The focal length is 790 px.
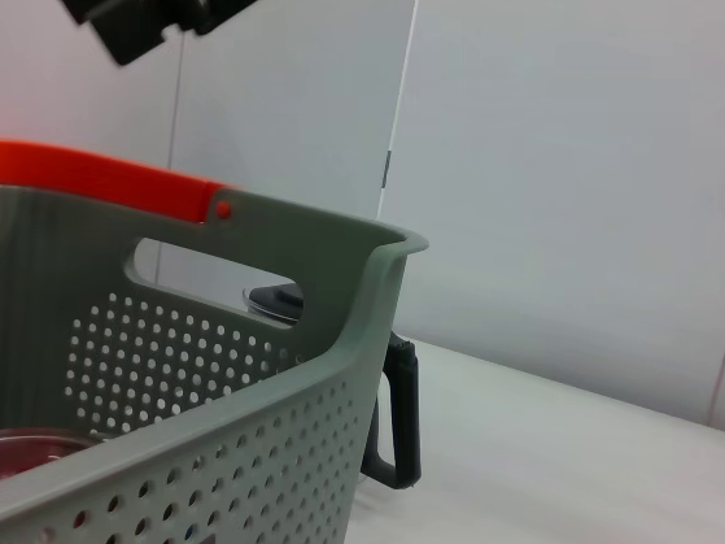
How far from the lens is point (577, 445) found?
0.68 meters

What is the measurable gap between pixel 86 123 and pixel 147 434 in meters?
0.35

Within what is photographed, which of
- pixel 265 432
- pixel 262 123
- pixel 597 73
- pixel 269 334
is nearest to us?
pixel 265 432

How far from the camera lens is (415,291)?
3.005 feet

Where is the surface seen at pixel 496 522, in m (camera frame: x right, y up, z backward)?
(0.087, -0.164, -0.517)

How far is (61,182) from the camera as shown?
0.43m

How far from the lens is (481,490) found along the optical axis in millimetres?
560

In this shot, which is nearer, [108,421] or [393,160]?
[108,421]

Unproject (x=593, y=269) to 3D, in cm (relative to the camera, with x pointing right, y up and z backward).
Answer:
(24.1, 0.3, -83.3)

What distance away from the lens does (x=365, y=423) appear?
0.33 metres

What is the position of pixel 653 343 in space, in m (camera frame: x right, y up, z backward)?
(0.298, -0.073, -0.820)

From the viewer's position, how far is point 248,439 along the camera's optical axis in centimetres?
23.4

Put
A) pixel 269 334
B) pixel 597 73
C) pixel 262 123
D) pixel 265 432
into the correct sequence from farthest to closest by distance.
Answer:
pixel 597 73
pixel 262 123
pixel 269 334
pixel 265 432

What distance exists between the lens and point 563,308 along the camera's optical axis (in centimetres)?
85.1

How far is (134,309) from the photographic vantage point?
431mm

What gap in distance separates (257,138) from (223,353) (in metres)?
0.29

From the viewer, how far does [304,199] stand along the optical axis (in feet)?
2.46

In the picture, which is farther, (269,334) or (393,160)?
(393,160)

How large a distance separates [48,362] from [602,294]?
57.7cm

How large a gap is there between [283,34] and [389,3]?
0.20 metres

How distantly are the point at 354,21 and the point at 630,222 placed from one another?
34.1 centimetres

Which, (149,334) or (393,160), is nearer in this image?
(149,334)

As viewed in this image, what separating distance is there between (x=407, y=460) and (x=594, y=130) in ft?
1.53
